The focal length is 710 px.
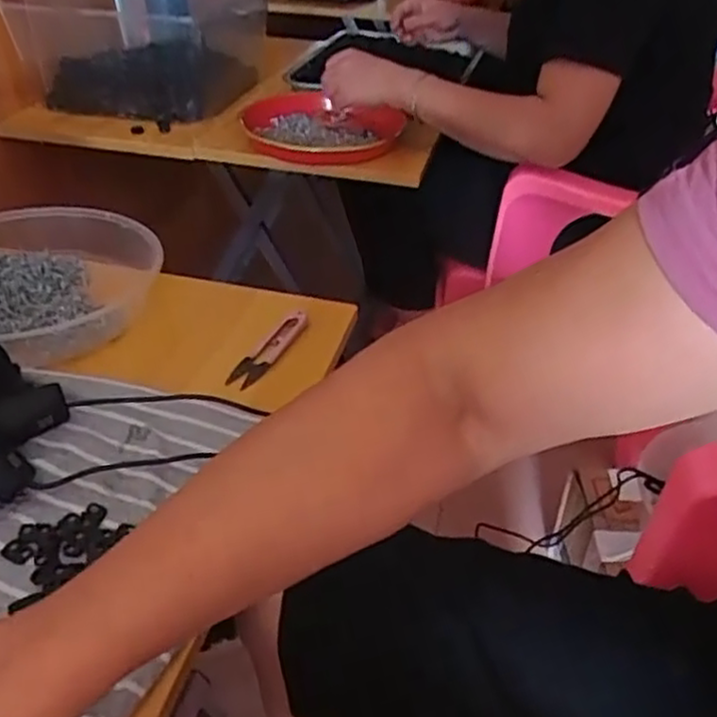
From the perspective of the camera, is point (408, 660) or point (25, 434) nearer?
point (408, 660)

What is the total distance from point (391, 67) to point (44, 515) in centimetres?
68.3

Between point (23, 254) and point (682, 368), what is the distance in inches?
24.45

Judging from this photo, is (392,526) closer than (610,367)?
No

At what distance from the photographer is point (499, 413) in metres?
0.312

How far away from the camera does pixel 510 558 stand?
45.9cm

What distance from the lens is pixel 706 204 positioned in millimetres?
251

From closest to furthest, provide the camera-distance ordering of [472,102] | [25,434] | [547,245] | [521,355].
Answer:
1. [521,355]
2. [25,434]
3. [472,102]
4. [547,245]

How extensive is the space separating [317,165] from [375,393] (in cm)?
64.6

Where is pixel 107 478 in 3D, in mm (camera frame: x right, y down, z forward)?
(-162, 77, 459)

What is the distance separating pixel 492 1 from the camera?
1.751 metres

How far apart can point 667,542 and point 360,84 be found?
65.2 centimetres

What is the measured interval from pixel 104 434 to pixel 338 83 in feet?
2.021

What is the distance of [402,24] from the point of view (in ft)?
3.655

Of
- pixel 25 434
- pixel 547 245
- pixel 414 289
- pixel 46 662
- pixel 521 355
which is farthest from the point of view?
pixel 414 289

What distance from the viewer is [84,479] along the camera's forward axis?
1.496 feet

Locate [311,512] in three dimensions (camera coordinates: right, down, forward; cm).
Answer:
(-2.0, 6.5, 29.9)

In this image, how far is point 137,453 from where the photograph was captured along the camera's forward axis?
0.485 metres

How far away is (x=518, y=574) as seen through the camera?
0.448 metres

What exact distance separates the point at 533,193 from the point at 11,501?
2.249 ft

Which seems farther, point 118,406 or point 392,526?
point 118,406

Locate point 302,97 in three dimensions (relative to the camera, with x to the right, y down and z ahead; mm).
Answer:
(-82, -383, 1048)

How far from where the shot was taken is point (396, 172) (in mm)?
915
